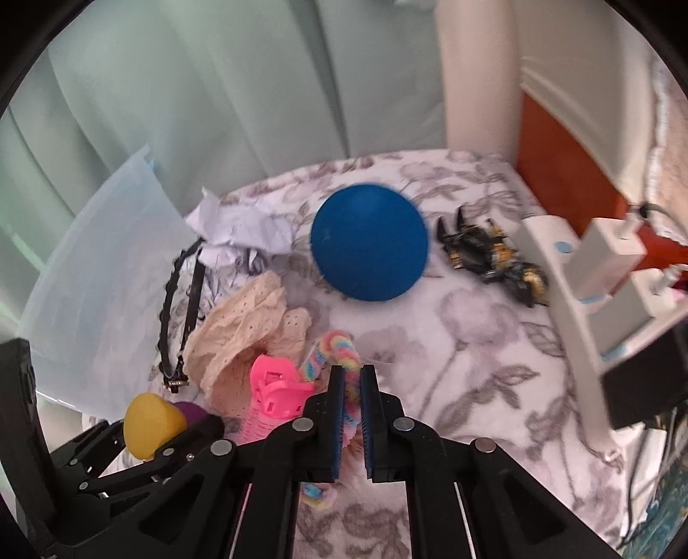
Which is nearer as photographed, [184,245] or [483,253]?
[483,253]

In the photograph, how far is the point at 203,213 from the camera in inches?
5.88

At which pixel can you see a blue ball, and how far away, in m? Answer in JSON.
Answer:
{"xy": [370, 243], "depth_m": 0.146}

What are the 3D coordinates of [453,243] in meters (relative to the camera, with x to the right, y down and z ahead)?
(0.086, -0.048, 0.195)

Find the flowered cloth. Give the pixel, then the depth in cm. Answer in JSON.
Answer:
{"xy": [473, 344], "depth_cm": 16.2}

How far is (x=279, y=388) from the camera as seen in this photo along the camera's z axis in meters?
0.116

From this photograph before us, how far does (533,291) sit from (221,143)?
1.248 feet

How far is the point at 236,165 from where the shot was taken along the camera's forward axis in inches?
12.48

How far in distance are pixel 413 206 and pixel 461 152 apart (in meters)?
0.211

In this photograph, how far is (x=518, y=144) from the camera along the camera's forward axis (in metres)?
0.246

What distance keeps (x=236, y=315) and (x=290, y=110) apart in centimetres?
23.8

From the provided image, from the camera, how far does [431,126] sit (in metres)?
0.266

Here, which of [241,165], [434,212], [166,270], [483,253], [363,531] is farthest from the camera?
[241,165]

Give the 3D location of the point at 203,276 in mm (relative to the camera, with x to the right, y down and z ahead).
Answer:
(-106, -20, 178)

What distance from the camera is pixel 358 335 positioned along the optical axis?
0.191 metres

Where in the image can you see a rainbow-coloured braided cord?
(340, 344)

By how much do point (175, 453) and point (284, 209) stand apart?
28.2 cm

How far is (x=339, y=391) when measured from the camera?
98 millimetres

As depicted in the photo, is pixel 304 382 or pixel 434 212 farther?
pixel 434 212

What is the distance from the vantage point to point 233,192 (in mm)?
357
